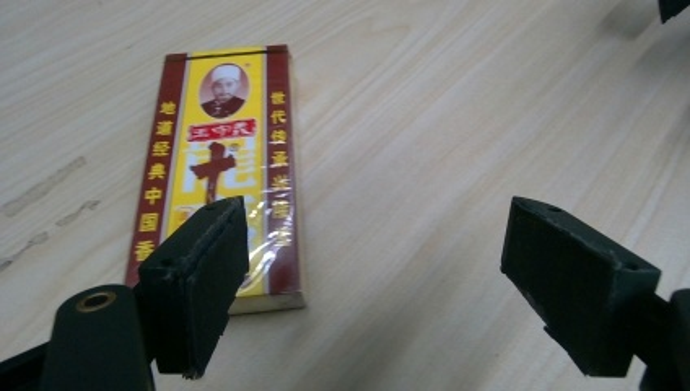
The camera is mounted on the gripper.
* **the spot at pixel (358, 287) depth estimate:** 14.2 cm
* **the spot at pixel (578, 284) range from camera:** 7.0 cm
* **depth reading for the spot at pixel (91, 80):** 19.6 cm
